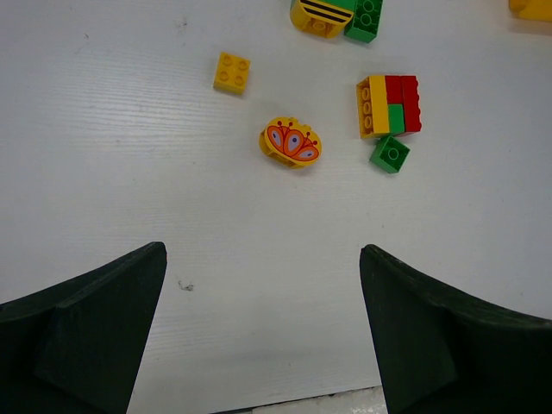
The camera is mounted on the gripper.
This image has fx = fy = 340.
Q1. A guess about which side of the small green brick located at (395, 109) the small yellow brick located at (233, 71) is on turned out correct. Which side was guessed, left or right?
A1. left

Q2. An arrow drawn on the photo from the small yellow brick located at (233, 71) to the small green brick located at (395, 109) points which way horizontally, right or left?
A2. right

